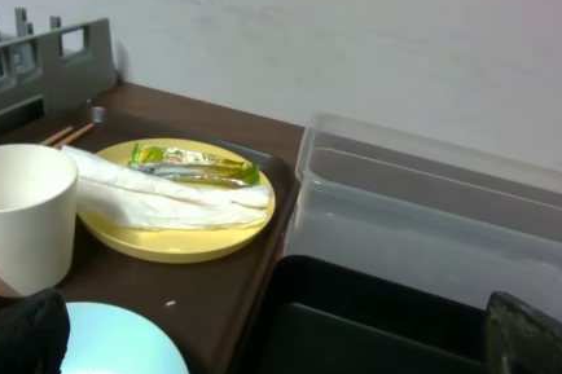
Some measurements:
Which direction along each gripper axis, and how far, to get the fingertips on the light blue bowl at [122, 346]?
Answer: The gripper should go 3.3 inches left, 4.6 inches down and 4.1 inches forward.
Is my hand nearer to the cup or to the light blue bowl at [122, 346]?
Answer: It's the light blue bowl that's closer.
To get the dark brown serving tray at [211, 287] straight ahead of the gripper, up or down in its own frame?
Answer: You'd move down.
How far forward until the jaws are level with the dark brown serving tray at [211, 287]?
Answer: 7.1 inches more.
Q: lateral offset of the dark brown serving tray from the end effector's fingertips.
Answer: About 1.8 inches left.
